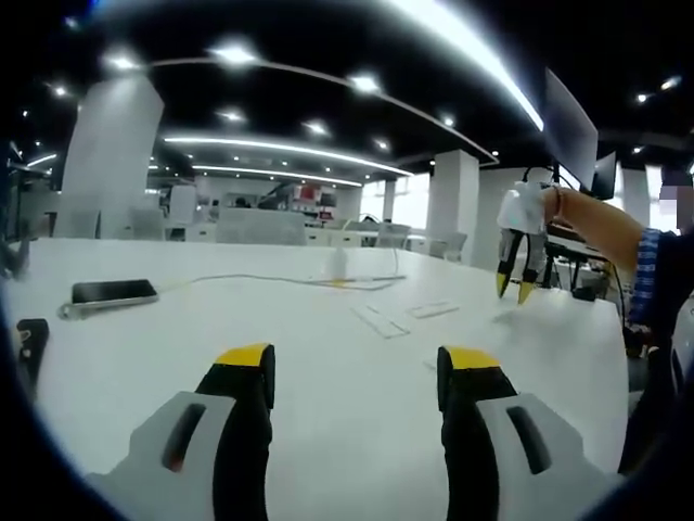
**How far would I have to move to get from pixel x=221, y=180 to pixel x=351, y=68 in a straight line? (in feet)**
14.2

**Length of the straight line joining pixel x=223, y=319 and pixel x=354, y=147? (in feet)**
17.3

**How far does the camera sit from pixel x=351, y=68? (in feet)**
7.2

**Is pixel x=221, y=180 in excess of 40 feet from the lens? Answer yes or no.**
No

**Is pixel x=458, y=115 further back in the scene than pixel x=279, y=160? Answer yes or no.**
No

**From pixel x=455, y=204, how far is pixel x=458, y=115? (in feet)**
6.0

